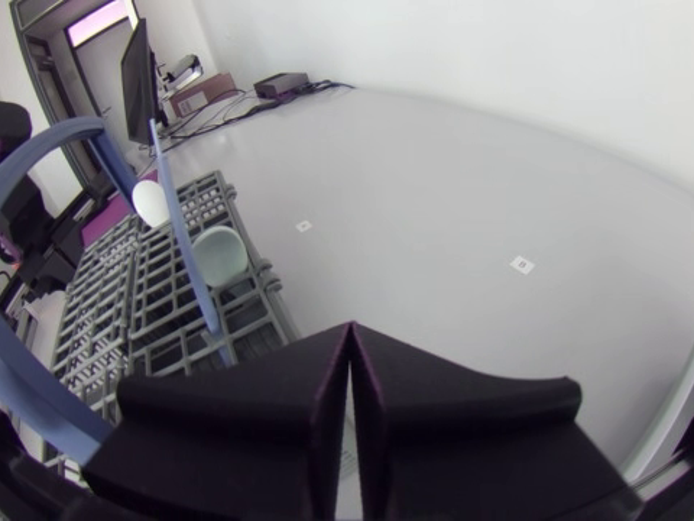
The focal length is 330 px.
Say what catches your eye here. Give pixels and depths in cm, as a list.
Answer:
- spoon (151,203): 19.8 cm

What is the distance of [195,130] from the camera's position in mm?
936

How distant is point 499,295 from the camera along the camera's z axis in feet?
0.77

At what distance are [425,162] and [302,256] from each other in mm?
209

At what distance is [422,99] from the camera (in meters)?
0.61

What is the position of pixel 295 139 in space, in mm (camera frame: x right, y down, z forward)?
(-99, -230, 596)

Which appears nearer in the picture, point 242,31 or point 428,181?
point 428,181

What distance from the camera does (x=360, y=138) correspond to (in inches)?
20.61

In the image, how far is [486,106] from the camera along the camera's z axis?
1.623 ft

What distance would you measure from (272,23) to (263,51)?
23.7 cm

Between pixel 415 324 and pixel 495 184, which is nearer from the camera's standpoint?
pixel 415 324

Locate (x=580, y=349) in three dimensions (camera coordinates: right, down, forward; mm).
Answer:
(161, 64, 181)

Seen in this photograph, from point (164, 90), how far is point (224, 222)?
119.0 centimetres

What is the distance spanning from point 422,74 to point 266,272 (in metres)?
0.61

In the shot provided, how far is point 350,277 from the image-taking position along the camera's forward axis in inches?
11.58

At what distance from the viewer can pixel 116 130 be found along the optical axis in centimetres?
328.5

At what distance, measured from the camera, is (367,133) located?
52.8 cm

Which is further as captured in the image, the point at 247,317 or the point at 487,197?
the point at 487,197
